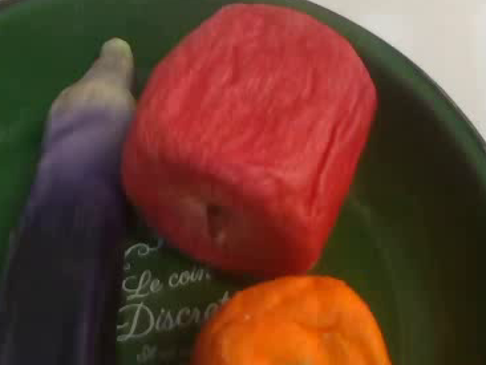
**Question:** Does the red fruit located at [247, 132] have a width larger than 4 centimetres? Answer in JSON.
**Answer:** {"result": true}

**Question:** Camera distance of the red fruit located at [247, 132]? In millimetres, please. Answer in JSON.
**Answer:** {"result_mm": 208}

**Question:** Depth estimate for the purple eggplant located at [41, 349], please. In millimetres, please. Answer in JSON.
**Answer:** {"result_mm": 209}

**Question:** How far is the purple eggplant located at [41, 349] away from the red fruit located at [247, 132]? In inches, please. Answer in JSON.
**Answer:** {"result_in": 3.1}

